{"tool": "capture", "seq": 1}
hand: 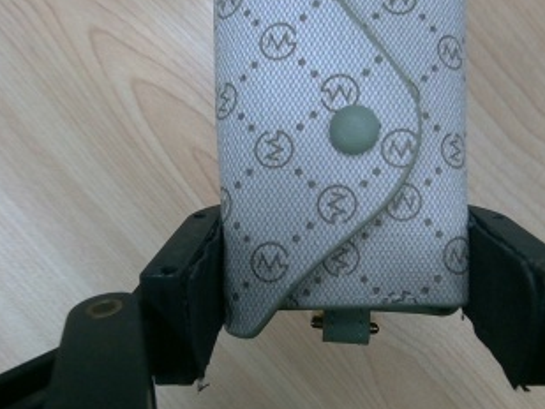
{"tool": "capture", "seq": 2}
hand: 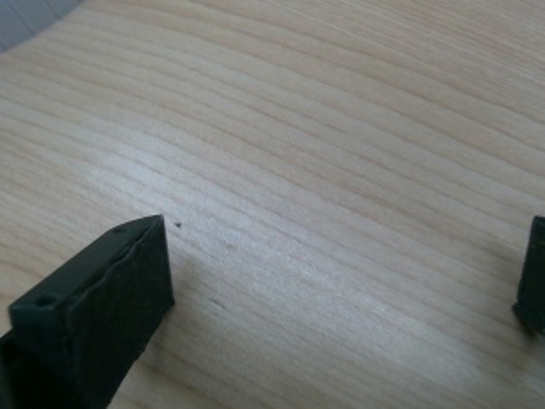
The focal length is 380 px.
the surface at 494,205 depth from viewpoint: 101 millimeters
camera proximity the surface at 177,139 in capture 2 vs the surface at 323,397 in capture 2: the surface at 323,397 in capture 2
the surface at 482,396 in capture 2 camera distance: 84 millimeters
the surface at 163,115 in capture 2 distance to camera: 124 millimeters
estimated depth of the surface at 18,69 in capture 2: 136 millimeters
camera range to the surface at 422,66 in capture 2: 123 millimeters
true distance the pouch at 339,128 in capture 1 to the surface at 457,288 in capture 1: 44 millimeters
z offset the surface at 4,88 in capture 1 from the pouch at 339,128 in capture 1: 94 millimeters
